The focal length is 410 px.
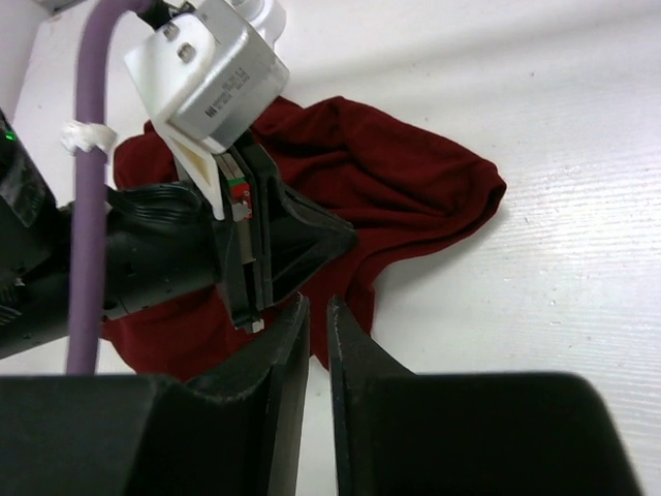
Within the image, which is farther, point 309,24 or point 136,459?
point 309,24

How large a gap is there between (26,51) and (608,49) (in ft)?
3.022

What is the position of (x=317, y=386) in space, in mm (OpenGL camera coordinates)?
(-12, -112, -336)

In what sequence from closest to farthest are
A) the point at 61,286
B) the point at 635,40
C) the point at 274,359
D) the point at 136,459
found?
the point at 136,459
the point at 274,359
the point at 61,286
the point at 635,40

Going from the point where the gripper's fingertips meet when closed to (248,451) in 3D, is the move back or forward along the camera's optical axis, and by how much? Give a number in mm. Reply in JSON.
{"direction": "back", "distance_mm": 92}

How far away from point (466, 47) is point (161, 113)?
0.992 ft

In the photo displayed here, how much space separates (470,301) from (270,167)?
0.189 meters

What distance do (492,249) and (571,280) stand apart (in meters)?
0.056

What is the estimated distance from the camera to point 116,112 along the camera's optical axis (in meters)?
0.565

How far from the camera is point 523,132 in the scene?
1.021 feet

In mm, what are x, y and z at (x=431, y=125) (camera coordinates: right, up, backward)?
(84, 107, -347)

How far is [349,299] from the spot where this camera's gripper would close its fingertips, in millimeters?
164

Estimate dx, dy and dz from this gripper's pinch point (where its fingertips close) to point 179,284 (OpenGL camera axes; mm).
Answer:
(-69, 3, -48)

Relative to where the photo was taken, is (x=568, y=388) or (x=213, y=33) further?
(x=213, y=33)

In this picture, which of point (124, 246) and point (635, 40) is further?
point (635, 40)

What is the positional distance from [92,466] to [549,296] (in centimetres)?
29.9

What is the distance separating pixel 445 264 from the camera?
0.314 m

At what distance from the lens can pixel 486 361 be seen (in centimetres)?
28.5

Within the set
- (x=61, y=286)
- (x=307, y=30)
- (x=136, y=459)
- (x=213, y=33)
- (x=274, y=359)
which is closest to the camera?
(x=136, y=459)

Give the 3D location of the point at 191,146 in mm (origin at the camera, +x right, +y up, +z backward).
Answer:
(-54, 40, -155)

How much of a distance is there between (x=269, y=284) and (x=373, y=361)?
14.7cm

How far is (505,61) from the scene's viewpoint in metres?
0.330

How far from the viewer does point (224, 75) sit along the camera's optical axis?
0.452 feet

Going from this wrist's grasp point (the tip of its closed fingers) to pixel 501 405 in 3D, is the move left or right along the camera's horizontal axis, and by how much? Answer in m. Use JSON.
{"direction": "right", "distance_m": 0.019}

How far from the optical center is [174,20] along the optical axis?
14.0cm

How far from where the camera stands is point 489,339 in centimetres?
28.8

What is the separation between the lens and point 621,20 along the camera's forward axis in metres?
0.298
